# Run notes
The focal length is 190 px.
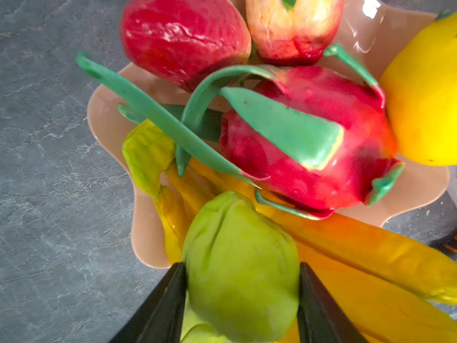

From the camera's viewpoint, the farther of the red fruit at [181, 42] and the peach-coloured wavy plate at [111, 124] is the peach-coloured wavy plate.
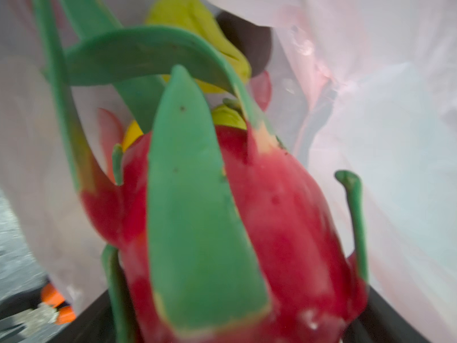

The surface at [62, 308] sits 17.9 centimeters from the camera.
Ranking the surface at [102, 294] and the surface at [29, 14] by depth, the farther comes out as the surface at [29, 14].
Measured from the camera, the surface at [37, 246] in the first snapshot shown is 21.8 centimeters away.
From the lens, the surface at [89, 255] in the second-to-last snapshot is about 22.2 centimeters away.
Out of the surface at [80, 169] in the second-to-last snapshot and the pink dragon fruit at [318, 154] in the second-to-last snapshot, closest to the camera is the pink dragon fruit at [318, 154] in the second-to-last snapshot.
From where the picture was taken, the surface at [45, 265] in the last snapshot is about 17.1 centimeters away.
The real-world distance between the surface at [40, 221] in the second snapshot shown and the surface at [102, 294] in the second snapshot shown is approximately 13.1 centimeters.
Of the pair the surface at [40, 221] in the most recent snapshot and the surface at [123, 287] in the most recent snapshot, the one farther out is the surface at [40, 221] in the most recent snapshot.
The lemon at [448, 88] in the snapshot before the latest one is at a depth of 8.9 centimeters.
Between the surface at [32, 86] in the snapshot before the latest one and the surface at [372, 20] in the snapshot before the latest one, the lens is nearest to the surface at [372, 20] in the snapshot before the latest one.
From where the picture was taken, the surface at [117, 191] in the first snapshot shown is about 20.5 centimeters away.
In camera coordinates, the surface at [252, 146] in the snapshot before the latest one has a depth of 11.1 centimeters.
